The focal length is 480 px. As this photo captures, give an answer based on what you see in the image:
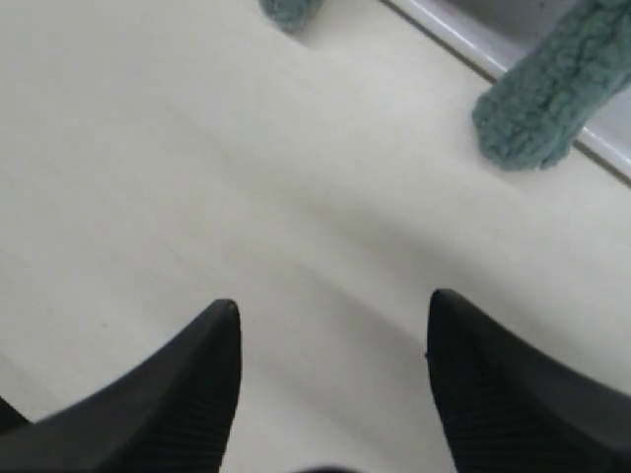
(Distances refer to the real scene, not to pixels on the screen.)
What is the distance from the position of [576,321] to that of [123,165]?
0.675 feet

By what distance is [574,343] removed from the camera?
18.7 cm

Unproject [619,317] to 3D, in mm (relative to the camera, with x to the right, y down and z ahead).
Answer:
(113, 37, 182)

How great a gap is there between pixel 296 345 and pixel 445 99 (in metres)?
0.12

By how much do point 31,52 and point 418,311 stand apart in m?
0.22

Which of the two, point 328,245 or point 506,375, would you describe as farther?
point 328,245

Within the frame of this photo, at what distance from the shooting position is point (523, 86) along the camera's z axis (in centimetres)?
14.4

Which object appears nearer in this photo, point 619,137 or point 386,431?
point 619,137

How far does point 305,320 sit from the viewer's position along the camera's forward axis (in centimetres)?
21.4

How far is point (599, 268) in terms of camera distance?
18.2cm

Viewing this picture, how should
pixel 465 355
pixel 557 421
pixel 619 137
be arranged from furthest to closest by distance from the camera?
pixel 619 137, pixel 465 355, pixel 557 421

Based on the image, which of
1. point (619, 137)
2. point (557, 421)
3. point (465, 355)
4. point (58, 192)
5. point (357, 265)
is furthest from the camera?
point (58, 192)

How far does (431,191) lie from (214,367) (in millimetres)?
126

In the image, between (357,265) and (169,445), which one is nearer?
(169,445)

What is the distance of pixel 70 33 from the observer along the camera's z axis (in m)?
0.23

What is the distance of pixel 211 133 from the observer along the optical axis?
218 mm

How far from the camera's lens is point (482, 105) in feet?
0.56

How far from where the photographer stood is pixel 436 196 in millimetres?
194

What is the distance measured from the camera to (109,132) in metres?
0.23

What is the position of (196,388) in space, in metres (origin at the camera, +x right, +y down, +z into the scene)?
(-0.020, 0.029, 0.084)

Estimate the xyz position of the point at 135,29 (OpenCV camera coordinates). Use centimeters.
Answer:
(-8.1, -8.5, 22.2)

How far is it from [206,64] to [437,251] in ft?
0.42

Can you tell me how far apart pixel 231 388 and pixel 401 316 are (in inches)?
4.35
